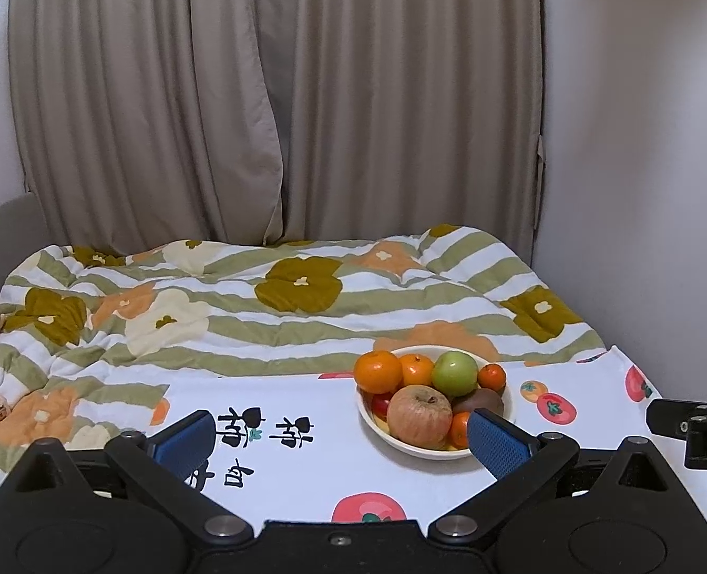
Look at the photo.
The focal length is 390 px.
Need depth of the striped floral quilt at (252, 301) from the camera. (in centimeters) The striped floral quilt at (252, 301) sits about 108.6 cm away.
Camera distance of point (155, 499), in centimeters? Its depth is about 6.2 cm.
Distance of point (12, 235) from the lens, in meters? About 1.065 m.
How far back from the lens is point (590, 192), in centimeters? About 113.6 cm from the camera.
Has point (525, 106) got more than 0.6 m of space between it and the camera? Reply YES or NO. YES
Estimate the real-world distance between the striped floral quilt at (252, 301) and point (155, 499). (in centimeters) It's about 105.3 cm.
